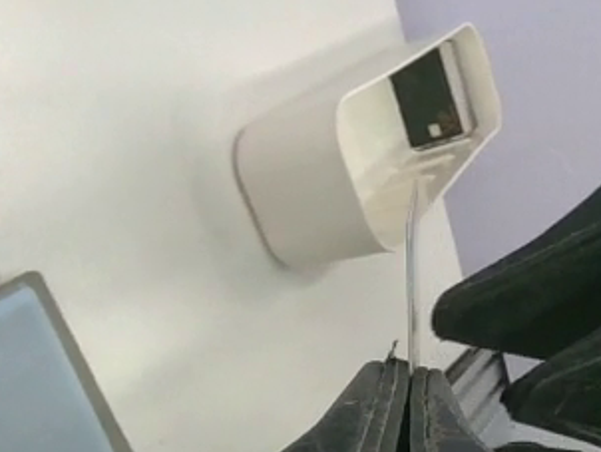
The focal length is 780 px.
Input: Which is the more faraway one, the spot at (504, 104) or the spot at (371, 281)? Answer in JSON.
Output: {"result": "spot at (504, 104)"}
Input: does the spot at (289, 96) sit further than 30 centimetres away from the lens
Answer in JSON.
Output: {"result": true}
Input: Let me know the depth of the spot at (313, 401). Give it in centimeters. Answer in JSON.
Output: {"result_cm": 51.7}
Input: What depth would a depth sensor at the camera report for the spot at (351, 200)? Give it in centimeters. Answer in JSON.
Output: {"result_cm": 45.7}
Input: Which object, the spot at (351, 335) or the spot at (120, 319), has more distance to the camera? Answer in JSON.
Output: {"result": "spot at (351, 335)"}
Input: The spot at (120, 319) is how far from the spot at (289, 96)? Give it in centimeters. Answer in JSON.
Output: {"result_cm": 23.4}
